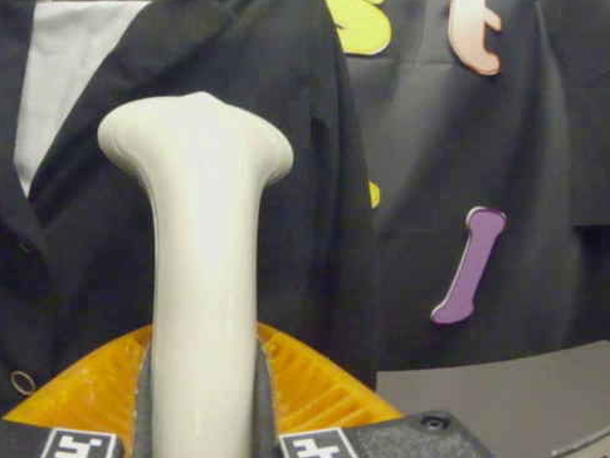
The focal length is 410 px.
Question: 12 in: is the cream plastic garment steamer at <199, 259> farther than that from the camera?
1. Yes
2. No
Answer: 2

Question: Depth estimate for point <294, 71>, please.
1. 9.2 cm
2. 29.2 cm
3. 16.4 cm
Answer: 2

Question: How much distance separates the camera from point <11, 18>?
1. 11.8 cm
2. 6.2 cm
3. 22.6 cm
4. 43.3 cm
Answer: 3

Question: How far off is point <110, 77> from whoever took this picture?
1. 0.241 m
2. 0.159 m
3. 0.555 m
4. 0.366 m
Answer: 1

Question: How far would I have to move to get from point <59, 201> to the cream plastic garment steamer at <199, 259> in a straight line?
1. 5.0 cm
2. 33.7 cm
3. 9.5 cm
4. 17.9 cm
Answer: 4

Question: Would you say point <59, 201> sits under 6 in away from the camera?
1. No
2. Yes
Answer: 1

